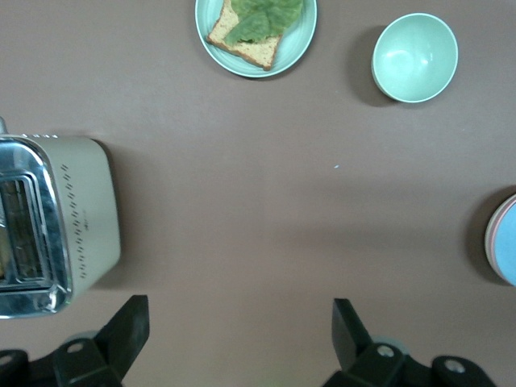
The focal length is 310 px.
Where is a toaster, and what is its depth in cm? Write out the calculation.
Location: (60, 234)
Edges: (60, 136), (60, 310)
Apparent size = 310 - 136 = 174 px
True size: about 25.1 cm
Distance from the camera = focal length * true size / apparent size = 310 * 25.1 / 174 = 44.7 cm
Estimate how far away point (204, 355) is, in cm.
64.0
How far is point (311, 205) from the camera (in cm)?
58.5
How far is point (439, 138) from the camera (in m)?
0.564
